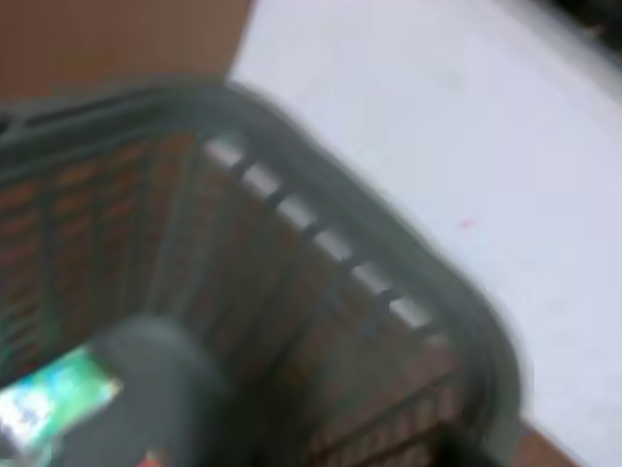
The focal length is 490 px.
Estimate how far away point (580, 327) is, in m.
0.56
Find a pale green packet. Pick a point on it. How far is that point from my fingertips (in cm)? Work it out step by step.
Where the fingertips would meet: at (340, 446), depth ≈ 9.5 cm
Pale green packet: at (67, 390), depth ≈ 40.6 cm
Ahead = object depth - fingertip depth = 40.6 - 9.5 = 31.1 cm
Right of the fingertips ≈ -23.1 cm
Down from the fingertips ≈ 6.4 cm
Distance = sqrt(ahead^2 + right^2 + down^2) = sqrt(31.1^2 + (-23.1)^2 + 6.4^2) = 39.3 cm
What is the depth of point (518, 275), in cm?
56.5
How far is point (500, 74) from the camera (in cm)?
48.1
